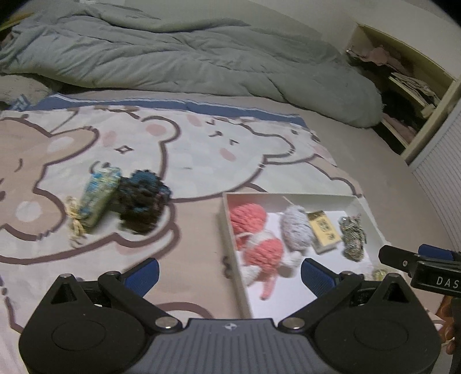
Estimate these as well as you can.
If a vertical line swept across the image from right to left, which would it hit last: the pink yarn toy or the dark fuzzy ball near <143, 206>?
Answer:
the dark fuzzy ball
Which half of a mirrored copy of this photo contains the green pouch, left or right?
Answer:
right
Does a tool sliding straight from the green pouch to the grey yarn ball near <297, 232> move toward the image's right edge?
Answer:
yes
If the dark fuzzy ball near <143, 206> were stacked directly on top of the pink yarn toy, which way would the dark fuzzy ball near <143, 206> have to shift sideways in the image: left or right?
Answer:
right
